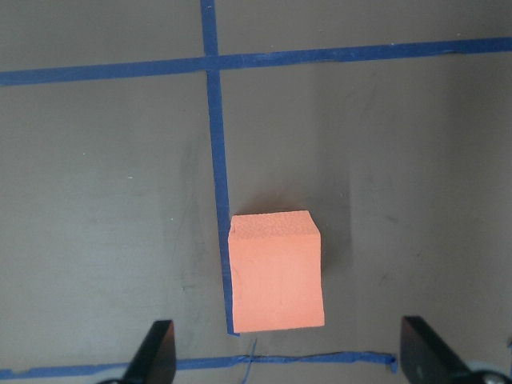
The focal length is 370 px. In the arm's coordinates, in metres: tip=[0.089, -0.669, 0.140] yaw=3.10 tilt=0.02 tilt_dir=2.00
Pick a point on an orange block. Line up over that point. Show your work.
Orange block: at (274, 247)
Where the gripper would land: (276, 268)
Offset right in the picture ≈ -0.001 m
Offset up in the picture ≈ 0.014 m
Picture right, in the arm's axes = (cos(yaw), sin(yaw)) = (cos(3.10), sin(3.10)) = (-0.999, 0.042)
Picture up, in the arm's axes = (-sin(yaw), cos(yaw)) = (-0.042, -0.999)
Move = offset right × picture right + offset up × picture up = -0.001 × (-0.999, 0.042) + 0.014 × (-0.042, -0.999) = (0.000, -0.014) m
New position = tip + move = (0.089, -0.669) + (0.000, -0.014) = (0.089, -0.683) m
Distance to move = √(0.000² + (-0.014)²) = 0.014 m
Lined up already (within 0.02 m)? 0.014 < 0.02, so yes
